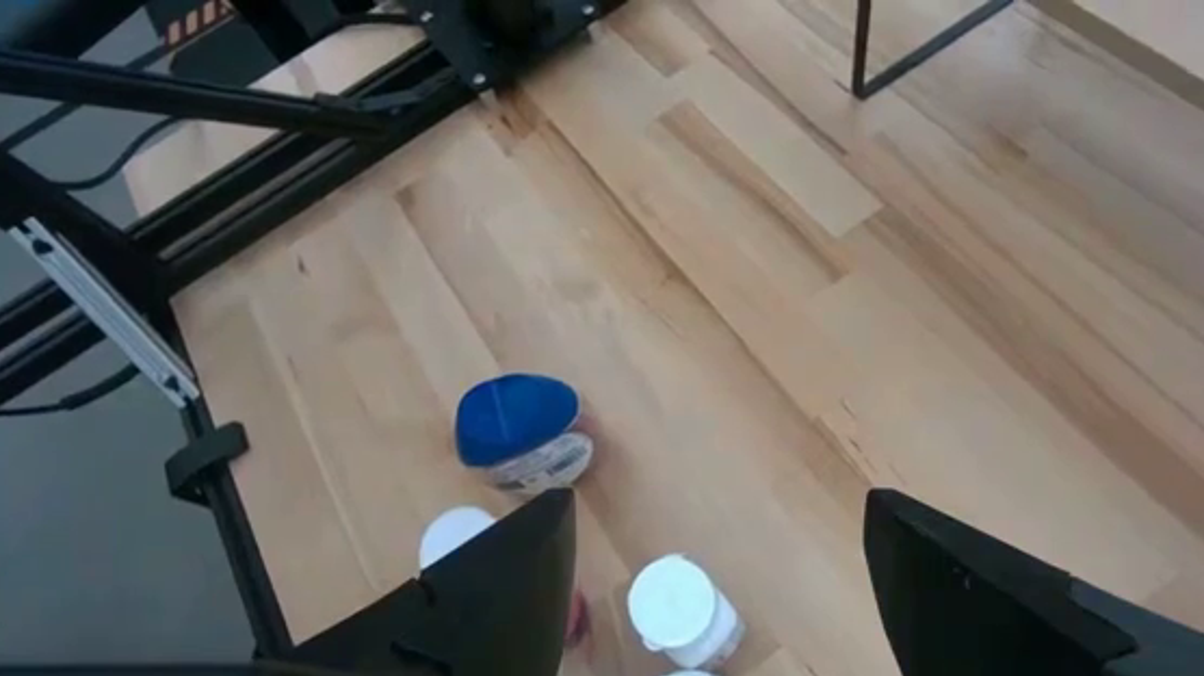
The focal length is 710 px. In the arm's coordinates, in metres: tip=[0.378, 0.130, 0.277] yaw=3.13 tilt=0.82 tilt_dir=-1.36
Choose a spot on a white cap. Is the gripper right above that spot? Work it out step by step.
White cap: pixel (674, 588)
Spot straight below the gripper: (810, 661)
Gap right in the picture ≈ -0.054 m
Gap up in the picture ≈ 0.025 m
Picture right, in the arm's axes = (cos(yaw), sin(yaw)) = (cos(3.13), sin(3.13)) = (-1.000, 0.012)
Picture up, in the arm's axes = (-sin(yaw), cos(yaw)) = (-0.012, -1.000)
Move = gap right × picture right + gap up × picture up = -0.054 × (-1.000, 0.012) + 0.025 × (-0.012, -1.000) = (0.054, -0.026) m
New position = tip + move = (0.378, 0.130) + (0.054, -0.026) = (0.432, 0.104) m
Distance to move = √(0.054² + (-0.026)²) = 0.060 m
Lined up (within 0.02 m)? 0.060 ≥ 0.02, so no
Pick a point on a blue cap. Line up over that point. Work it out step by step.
Blue cap: pixel (520, 408)
Spot straight below the gripper: (810, 661)
Gap right in the picture ≈ -0.131 m
Gap up in the picture ≈ 0.115 m
Picture right, in the arm's axes = (cos(yaw), sin(yaw)) = (cos(3.13), sin(3.13)) = (-1.000, 0.012)
Picture up, in the arm's axes = (-sin(yaw), cos(yaw)) = (-0.012, -1.000)
Move = gap right × picture right + gap up × picture up = -0.131 × (-1.000, 0.012) + 0.115 × (-0.012, -1.000) = (0.130, -0.117) m
New position = tip + move = (0.378, 0.130) + (0.130, -0.117) = (0.508, 0.013) m
Distance to move = √(0.130² + (-0.117)²) = 0.175 m
Lined up already (within 0.02 m)? 0.175 ≥ 0.02, so no
